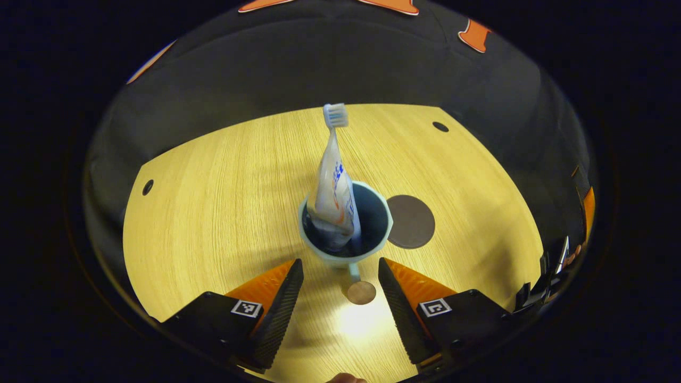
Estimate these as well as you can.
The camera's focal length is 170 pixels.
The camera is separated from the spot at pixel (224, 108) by 269 mm.
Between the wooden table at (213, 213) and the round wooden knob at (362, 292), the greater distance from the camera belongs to the wooden table.
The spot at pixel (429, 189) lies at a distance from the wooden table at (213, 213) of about 396 mm.
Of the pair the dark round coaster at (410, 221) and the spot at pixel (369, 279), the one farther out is the dark round coaster at (410, 221).
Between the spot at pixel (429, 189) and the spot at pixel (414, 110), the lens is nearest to the spot at pixel (429, 189).
